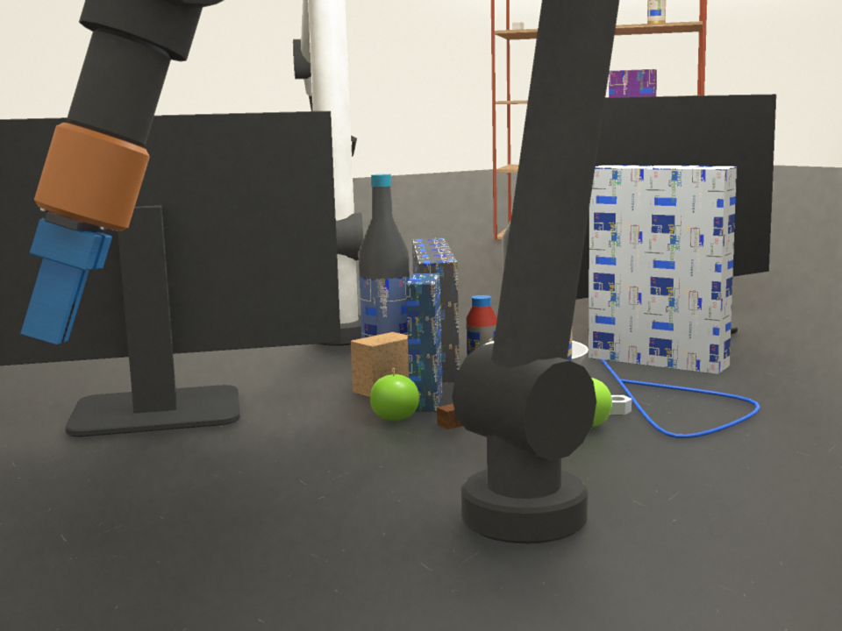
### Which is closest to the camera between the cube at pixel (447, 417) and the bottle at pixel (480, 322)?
cube

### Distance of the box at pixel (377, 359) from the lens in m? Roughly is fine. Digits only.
1.4

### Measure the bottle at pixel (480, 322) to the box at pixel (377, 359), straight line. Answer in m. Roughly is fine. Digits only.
0.2

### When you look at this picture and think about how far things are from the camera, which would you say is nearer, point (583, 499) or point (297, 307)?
point (583, 499)

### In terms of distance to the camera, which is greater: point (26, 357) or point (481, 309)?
point (481, 309)

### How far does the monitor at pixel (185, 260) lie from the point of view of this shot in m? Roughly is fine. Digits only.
1.3

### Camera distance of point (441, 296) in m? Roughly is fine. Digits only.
1.5

